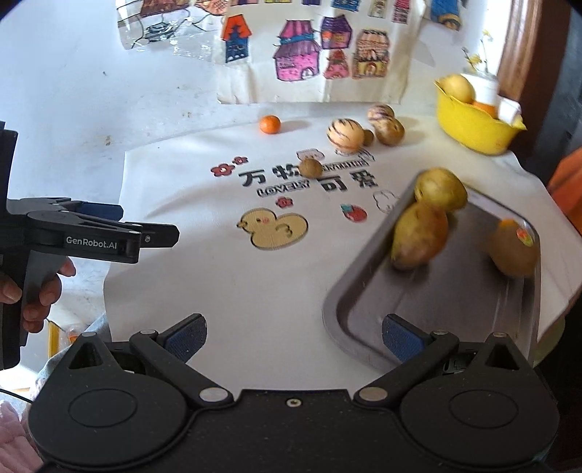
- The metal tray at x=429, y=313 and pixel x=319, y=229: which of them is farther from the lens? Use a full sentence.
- Of the metal tray at x=429, y=313 and pixel x=319, y=229, the more remote from the camera is pixel x=319, y=229.
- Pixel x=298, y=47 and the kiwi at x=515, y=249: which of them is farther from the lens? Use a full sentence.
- Of pixel x=298, y=47 and the kiwi at x=515, y=249, the more remote from the camera is pixel x=298, y=47.
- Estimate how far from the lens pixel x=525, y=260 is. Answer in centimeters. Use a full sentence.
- From the viewpoint of this photo, pixel x=525, y=260 is 20.5 centimeters away.
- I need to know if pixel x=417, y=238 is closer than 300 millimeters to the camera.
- Yes.
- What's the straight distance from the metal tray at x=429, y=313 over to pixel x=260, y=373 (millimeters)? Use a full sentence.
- The vector from the metal tray at x=429, y=313 to pixel x=260, y=373 has a length of 152 millimeters.
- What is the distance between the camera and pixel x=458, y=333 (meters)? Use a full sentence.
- From where the picture was taken, pixel x=458, y=333 is about 0.202 meters away.
